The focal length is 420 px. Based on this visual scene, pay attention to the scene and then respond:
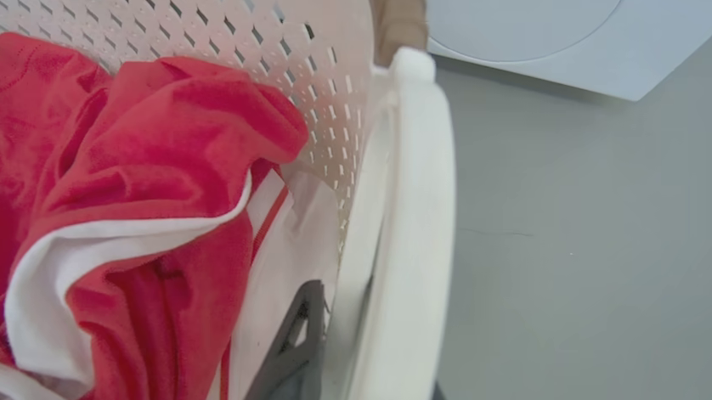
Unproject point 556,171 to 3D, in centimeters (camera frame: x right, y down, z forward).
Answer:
(13.1, -1.8, 28.2)

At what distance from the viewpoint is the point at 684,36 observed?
20.6 centimetres

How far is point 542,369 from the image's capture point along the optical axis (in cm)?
25.1

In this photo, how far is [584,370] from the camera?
0.25m

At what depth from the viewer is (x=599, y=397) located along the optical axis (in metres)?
0.25

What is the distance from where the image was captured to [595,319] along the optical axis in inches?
10.20

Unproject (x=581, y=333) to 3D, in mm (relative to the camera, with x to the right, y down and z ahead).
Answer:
(138, 82, 257)

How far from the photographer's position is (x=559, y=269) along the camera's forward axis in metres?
0.27

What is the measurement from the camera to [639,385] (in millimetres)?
248

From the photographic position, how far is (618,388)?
24.8 centimetres

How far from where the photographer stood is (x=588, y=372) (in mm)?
251
